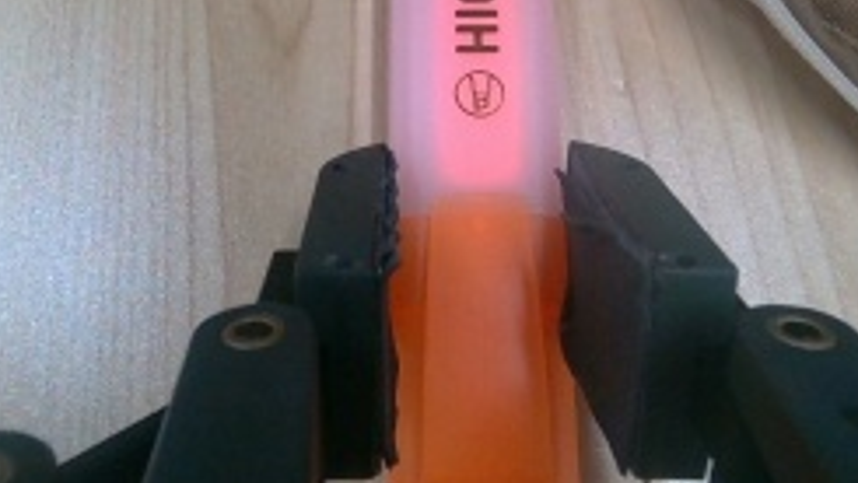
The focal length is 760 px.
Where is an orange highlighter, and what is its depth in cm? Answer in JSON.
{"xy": [481, 481], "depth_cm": 7.6}
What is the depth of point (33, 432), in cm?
10.5
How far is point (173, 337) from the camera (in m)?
0.110
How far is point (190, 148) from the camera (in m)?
0.120
